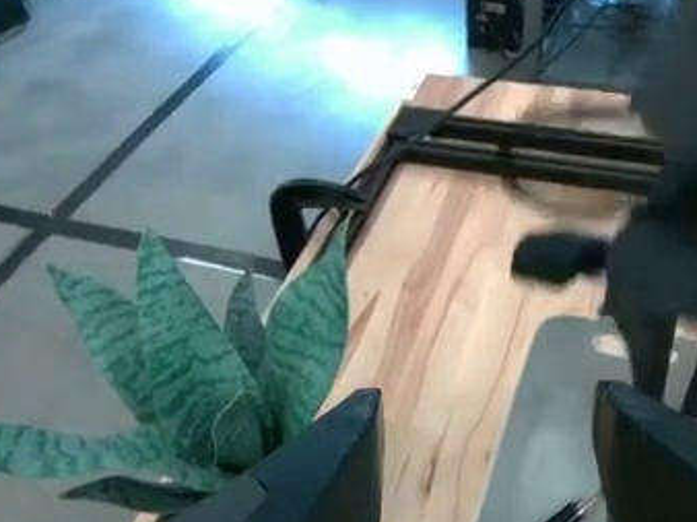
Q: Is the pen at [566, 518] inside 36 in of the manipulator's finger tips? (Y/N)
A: Y.
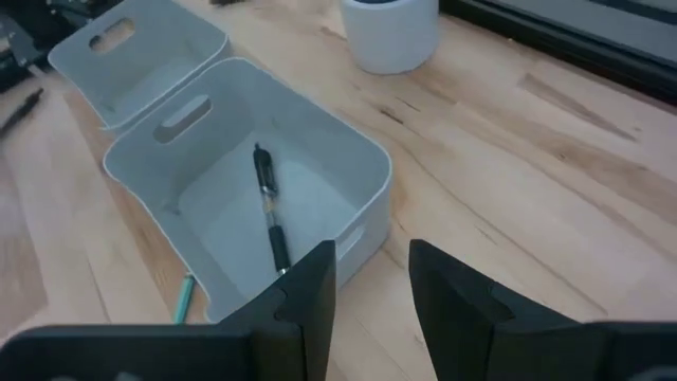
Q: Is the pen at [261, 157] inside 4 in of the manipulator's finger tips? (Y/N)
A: N.
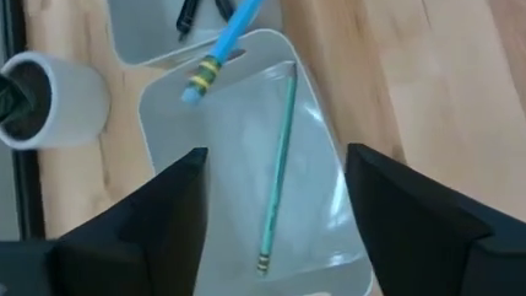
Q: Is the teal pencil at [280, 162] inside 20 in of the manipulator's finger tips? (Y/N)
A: Y.
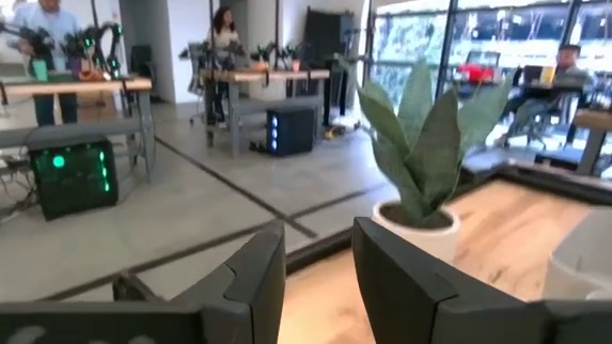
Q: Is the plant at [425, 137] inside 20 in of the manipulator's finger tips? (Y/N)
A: Y.
